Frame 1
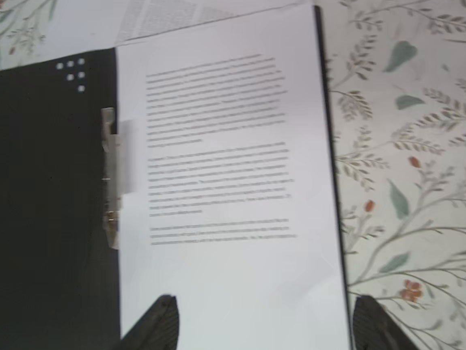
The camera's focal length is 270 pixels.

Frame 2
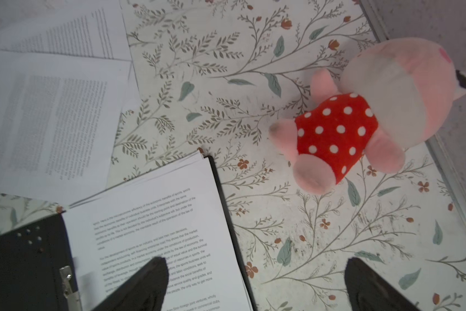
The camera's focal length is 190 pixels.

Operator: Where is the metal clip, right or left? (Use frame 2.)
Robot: left
